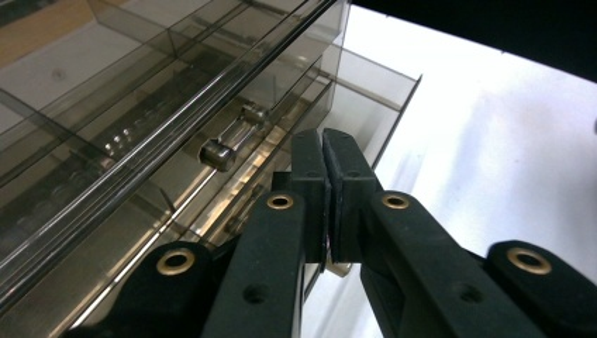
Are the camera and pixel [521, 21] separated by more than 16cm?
yes
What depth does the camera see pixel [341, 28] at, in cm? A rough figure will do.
19
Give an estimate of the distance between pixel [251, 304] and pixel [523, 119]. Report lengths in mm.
299
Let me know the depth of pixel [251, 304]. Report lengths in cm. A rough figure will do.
5
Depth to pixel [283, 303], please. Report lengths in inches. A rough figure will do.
2
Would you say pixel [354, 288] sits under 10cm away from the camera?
no
